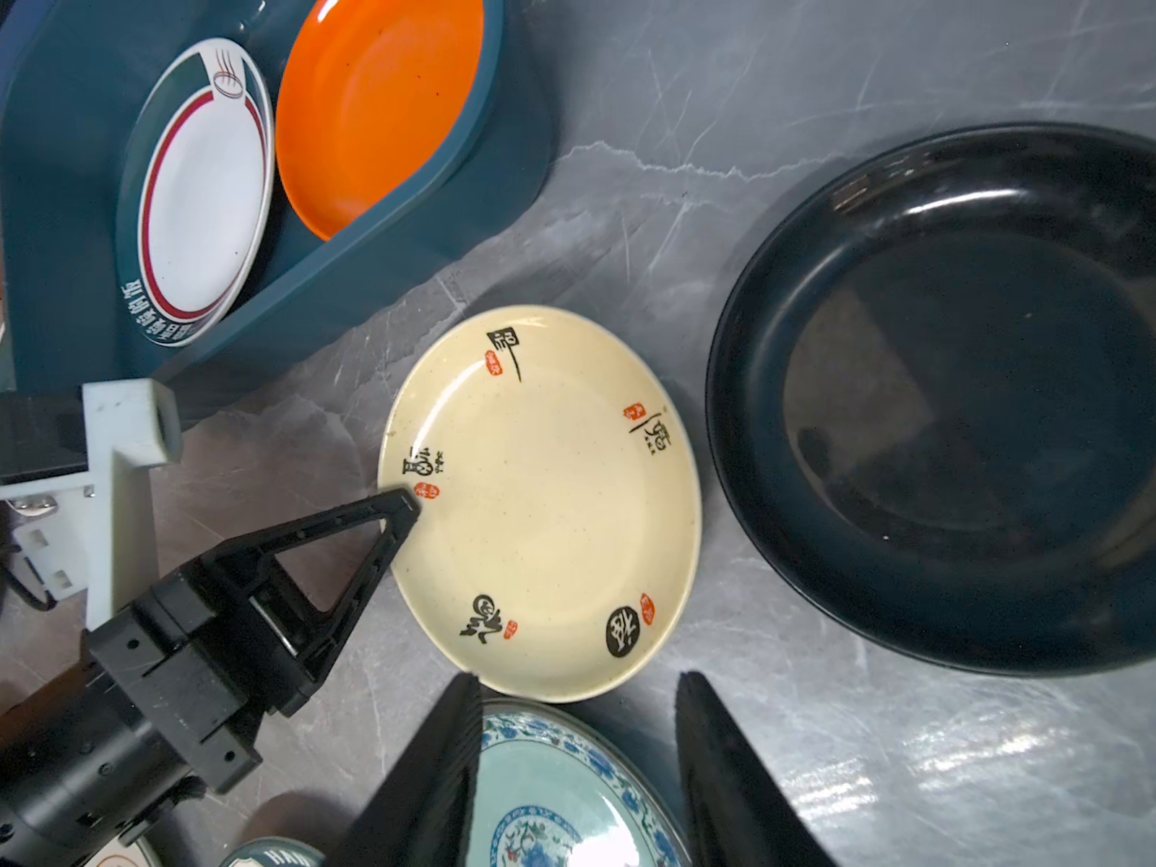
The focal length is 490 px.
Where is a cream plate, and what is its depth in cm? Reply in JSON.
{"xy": [537, 443], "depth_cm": 21.7}
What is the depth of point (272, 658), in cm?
18.5
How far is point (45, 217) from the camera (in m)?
0.320
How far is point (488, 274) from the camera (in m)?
0.238
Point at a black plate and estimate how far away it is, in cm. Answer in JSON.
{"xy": [995, 402], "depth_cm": 14.8}
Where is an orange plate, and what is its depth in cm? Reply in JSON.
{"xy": [384, 58], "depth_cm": 26.1}
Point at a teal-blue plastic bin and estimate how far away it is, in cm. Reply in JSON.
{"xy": [99, 52], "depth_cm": 30.0}
